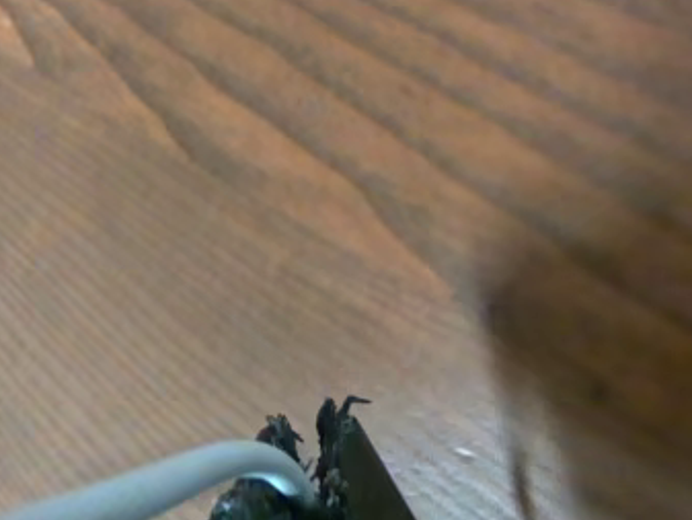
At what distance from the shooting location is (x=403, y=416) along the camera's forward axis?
0.146 metres

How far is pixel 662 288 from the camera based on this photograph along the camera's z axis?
0.426 feet

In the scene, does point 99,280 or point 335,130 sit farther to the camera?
point 99,280

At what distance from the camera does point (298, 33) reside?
0.562 feet

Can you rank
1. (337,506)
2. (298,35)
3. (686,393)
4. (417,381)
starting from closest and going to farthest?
(337,506)
(686,393)
(417,381)
(298,35)

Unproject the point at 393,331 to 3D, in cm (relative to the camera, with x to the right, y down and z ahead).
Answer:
(1.0, 1.6, 15.0)

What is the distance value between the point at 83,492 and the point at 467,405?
0.107 m

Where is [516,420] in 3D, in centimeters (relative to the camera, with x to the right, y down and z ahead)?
(3.4, 3.2, 13.7)

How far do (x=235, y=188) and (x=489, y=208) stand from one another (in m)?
0.066

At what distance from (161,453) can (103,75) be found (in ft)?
0.372

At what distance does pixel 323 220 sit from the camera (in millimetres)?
160

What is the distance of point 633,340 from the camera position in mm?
130

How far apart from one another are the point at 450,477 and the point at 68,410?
110mm

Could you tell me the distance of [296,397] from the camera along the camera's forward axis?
0.157 meters

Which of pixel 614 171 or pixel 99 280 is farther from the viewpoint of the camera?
pixel 99 280

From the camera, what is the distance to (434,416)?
5.65 inches

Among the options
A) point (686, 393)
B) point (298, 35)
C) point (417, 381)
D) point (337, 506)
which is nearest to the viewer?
point (337, 506)

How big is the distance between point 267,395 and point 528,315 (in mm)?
63

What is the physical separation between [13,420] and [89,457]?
0.107ft

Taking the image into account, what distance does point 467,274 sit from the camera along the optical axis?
145 mm

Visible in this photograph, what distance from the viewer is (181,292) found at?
0.573ft

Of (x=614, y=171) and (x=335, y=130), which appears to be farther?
(x=335, y=130)

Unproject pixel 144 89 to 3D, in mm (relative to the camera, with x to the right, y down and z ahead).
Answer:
(-59, -50, 190)
